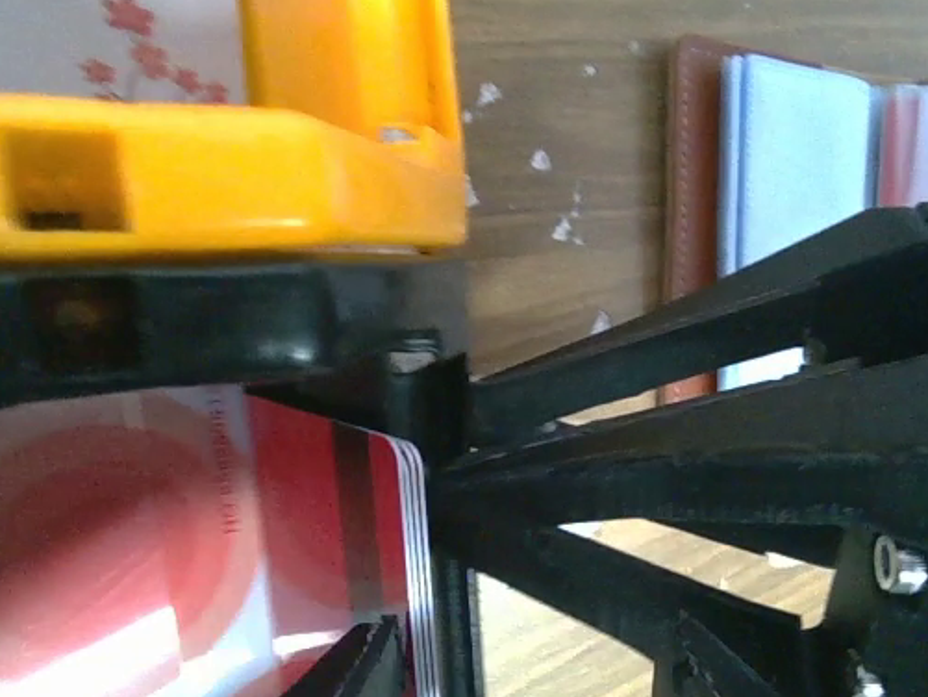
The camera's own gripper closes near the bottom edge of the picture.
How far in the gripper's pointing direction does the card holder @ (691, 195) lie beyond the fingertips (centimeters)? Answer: 11.3 cm
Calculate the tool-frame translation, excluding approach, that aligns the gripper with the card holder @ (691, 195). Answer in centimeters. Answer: Right by 4.1 cm; up by 4.1 cm
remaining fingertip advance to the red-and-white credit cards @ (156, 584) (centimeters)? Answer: 2.2 cm
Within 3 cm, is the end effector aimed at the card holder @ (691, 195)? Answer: No
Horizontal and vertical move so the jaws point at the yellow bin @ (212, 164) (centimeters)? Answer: Left by 2.3 cm; up by 6.5 cm
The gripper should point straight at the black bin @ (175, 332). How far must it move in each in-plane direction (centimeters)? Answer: Left by 2.7 cm; up by 5.3 cm
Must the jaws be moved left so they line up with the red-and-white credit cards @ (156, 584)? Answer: Yes
